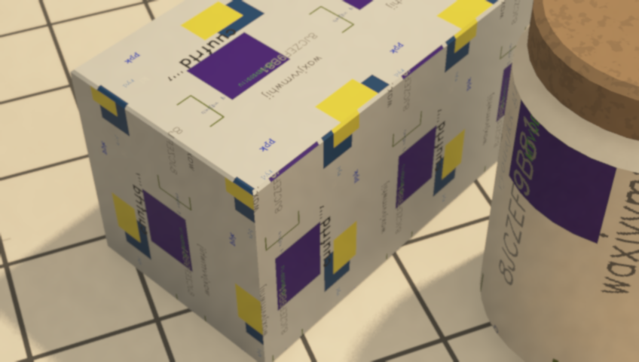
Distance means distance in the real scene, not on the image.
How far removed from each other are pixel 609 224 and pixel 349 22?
0.314ft

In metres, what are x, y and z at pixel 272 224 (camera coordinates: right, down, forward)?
(-0.012, 0.011, 0.286)

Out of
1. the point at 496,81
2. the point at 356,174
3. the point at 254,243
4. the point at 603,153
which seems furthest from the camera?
the point at 496,81

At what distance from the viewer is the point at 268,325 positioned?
312 mm

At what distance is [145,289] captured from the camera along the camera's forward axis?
345mm

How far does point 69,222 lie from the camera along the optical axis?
364 millimetres

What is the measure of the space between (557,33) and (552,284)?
70 millimetres

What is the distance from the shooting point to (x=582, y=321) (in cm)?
29.3

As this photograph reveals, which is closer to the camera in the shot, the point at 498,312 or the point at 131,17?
the point at 498,312

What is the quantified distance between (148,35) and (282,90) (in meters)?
0.044

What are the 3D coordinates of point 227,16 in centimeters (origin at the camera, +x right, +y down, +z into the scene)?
(-2.6, -4.6, 31.9)

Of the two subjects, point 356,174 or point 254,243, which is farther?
point 356,174

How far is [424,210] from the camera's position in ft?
1.164

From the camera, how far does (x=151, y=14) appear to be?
0.439m

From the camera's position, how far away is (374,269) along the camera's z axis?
1.140 feet

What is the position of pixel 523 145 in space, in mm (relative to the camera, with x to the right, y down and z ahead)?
(49, -9, 274)

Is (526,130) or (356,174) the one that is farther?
(356,174)

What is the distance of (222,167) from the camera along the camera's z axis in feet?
0.911

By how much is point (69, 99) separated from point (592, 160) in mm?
213

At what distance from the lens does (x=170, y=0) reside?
0.445m

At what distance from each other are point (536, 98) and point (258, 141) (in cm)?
6.9

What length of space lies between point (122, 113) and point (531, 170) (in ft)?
0.348

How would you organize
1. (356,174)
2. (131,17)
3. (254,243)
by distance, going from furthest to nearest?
(131,17)
(356,174)
(254,243)
